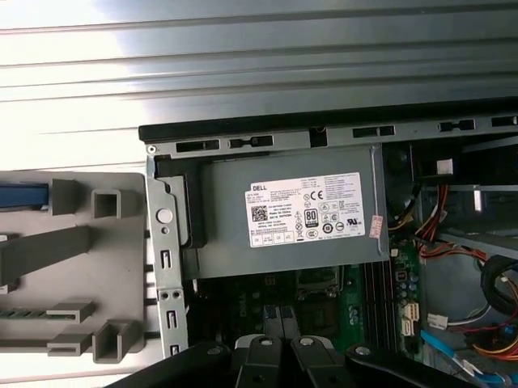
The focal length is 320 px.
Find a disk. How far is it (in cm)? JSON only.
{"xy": [20, 195], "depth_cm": 28.6}
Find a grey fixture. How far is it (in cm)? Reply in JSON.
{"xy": [122, 243], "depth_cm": 36.3}
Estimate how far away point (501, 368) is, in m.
0.328
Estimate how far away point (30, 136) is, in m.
0.362
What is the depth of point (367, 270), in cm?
35.6
